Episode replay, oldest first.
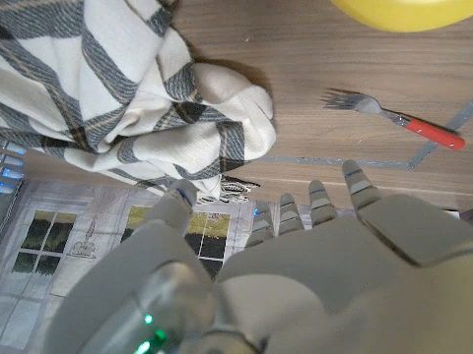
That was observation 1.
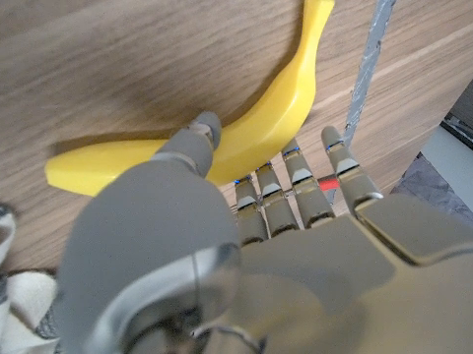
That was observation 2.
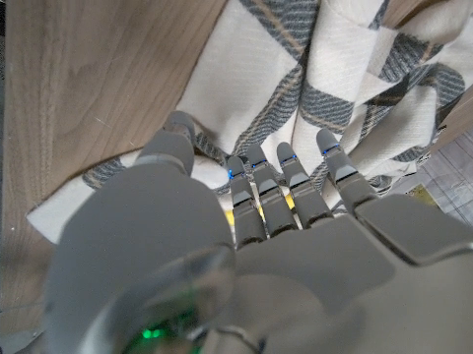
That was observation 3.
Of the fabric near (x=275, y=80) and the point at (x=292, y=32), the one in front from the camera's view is the point at (x=292, y=32).
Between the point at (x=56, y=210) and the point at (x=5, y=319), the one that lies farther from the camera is the point at (x=5, y=319).
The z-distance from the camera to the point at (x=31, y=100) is 180 millimeters.
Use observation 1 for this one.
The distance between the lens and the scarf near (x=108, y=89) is 253 millimeters.
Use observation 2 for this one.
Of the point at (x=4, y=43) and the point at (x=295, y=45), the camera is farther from the point at (x=295, y=45).
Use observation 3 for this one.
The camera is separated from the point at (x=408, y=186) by 556 millimeters.
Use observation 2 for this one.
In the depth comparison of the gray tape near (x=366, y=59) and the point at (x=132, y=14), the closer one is the point at (x=132, y=14).
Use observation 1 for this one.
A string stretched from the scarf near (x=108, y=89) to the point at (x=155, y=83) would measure 56 millimeters.
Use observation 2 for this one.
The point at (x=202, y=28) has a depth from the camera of 114 millimeters.
